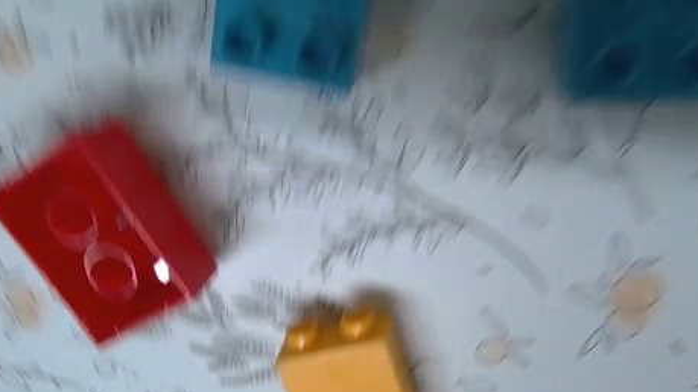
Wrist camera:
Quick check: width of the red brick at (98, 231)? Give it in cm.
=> 3.7 cm.
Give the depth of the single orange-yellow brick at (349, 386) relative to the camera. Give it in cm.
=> 16.0 cm.
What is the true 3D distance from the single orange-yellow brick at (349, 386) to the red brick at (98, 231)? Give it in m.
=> 0.075 m.
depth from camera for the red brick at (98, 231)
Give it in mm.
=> 143 mm.
